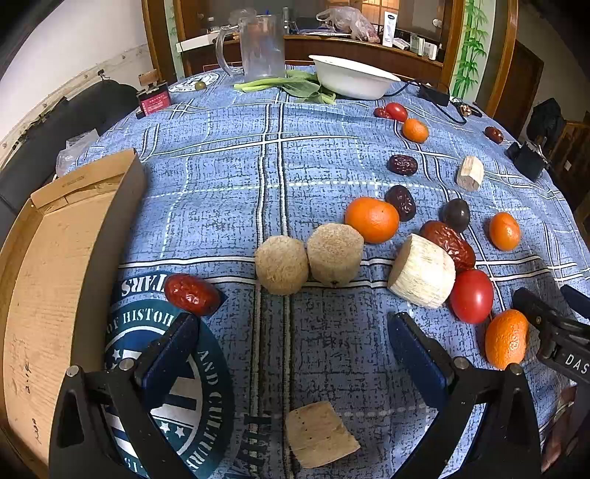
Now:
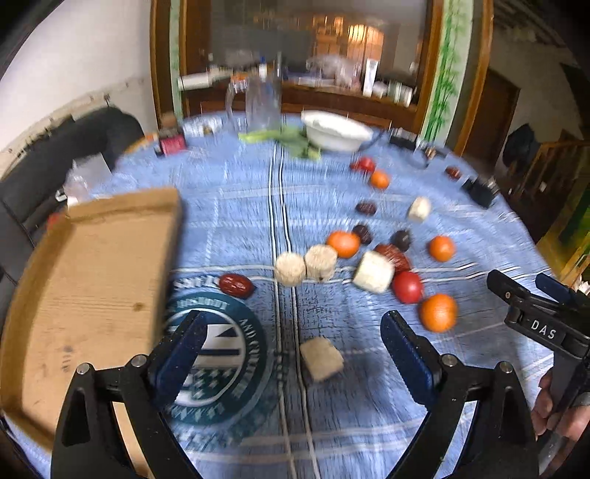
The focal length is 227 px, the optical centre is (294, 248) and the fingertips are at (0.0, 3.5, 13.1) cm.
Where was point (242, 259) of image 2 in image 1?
[211, 246]
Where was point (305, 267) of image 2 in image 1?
[307, 261]
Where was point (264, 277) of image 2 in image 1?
[241, 278]
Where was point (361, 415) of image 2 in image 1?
out of view
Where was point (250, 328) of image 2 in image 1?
[212, 369]
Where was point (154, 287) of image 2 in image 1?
[82, 293]
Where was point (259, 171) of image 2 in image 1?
[252, 121]
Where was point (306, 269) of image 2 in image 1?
[310, 264]
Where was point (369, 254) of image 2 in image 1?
[416, 237]
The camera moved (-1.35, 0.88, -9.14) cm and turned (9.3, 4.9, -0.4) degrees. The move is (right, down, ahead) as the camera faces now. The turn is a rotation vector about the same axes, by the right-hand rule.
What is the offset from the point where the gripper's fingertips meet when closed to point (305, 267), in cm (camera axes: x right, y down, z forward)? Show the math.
Same point in image 1: (307, 261)
Lens distortion: small
Corrected for the turn = (307, 261) rotated by (-9.3, -4.9, 0.4) degrees = (287, 299)
Shift in y = 299 - 267 = 32 px
Pixels from centre = 299 - 248 = 51 px
Depth = (focal length × move down - pixels from centre × move ahead) / shift = (227 × 0.88 - 51 × (-9.14)) / 32 = (199.76 - (-466.14)) / 32 = 665.9 / 32 = 20.8 cm
Right of the camera = (x - centre x) × depth / focal length = (305 - 294) × 20.8 / 227 = 1.0 cm
Down from the camera = (y - centre y) × depth / focal length = (267 - 248) × 20.8 / 227 = 1.7 cm
Offset = (right, down, depth) - fingertips = (1.0, 1.7, 20.8) - (0.0, 3.5, 13.1) = (1.0, -1.8, 7.7) cm
Between the fingers? no
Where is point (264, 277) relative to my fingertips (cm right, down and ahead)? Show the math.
Same point in image 1: (241, 278)
Lens distortion: small
Corrected for the turn = (241, 278) rotated by (-9.3, -4.9, 0.4) degrees = (217, 317)
Shift in x = 217 - 264 = -47 px
Pixels from centre = 217 - 294 = -77 px
Depth = (focal length × move right - pixels from centre × move ahead) / shift = (227 × (-1.35) - (-77) × (-9.14)) / (-47) = (-306.45 - 703.78) / (-47) = -1010.23 / (-47) = 21.5 cm
Right of the camera = (x - centre x) × depth / focal length = (264 - 294) × 21.5 / 227 = -2.8 cm
Down from the camera = (y - centre y) × depth / focal length = (277 - 248) × 21.5 / 227 = 2.7 cm
Offset = (right, down, depth) - fingertips = (-2.8, 2.7, 21.5) - (0.0, 3.5, 13.1) = (-2.8, -0.8, 8.4) cm
Between the fingers? no
